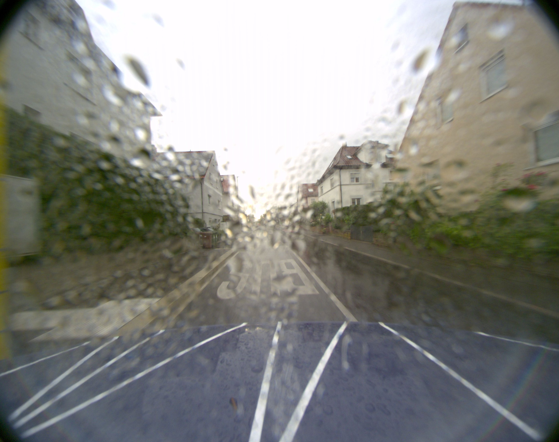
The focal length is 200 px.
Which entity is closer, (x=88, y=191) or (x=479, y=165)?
(x=88, y=191)

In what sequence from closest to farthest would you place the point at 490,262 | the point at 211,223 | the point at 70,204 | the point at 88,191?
the point at 70,204
the point at 88,191
the point at 490,262
the point at 211,223

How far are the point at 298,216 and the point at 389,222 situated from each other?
36636 millimetres

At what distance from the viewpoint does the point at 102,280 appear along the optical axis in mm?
5022

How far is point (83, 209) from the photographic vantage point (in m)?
4.31

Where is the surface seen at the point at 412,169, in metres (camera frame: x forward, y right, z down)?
(10.54, 7.08, -2.88)

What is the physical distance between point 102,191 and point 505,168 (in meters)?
10.6

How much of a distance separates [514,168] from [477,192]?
126 cm

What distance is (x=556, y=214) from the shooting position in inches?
164

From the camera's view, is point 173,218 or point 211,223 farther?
point 211,223

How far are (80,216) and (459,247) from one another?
9986 millimetres

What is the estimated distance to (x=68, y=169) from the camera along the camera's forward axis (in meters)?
4.00

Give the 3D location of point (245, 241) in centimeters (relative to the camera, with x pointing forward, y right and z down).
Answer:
(1830, -326, 168)

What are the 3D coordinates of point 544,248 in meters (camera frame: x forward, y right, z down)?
(4.09, 5.49, 0.52)

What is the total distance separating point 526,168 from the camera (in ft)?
19.6

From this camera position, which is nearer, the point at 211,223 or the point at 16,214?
the point at 16,214

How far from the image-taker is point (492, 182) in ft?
22.5

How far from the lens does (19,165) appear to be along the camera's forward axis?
3.20m

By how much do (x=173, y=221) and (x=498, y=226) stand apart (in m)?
10.9

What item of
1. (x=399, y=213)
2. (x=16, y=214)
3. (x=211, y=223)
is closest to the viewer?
(x=16, y=214)

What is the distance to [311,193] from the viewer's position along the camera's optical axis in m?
47.1

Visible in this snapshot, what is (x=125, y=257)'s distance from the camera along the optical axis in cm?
585

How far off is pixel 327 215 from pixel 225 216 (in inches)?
652
